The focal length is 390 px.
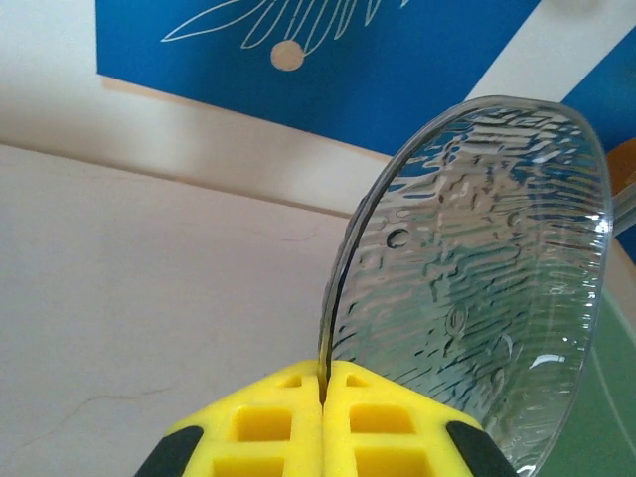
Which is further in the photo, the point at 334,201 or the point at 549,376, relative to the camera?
the point at 334,201

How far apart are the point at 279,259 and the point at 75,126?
0.299 meters

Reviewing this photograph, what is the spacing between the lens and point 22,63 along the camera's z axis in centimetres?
40.6

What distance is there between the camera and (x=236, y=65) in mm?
429

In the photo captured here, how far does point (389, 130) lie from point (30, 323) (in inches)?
17.88

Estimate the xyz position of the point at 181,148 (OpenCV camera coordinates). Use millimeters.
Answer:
(-179, -117, 509)

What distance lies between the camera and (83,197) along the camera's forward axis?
468mm

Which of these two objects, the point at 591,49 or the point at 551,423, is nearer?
the point at 551,423

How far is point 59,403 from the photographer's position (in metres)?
0.336

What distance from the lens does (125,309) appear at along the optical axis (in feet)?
1.338

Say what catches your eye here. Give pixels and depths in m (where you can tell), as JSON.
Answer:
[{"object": "blue wall panel", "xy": [199, 70], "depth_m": 0.429}, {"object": "clear plate", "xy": [477, 259]}]

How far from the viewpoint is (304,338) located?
18.46 inches

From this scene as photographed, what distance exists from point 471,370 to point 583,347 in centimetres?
5.5

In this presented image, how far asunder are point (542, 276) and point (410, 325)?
69mm

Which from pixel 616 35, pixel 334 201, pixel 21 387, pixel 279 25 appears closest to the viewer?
pixel 21 387

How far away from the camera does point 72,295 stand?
0.396 m

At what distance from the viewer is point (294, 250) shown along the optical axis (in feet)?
1.793

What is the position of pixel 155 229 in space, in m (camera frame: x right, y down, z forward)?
(-0.201, -0.011, 0.481)
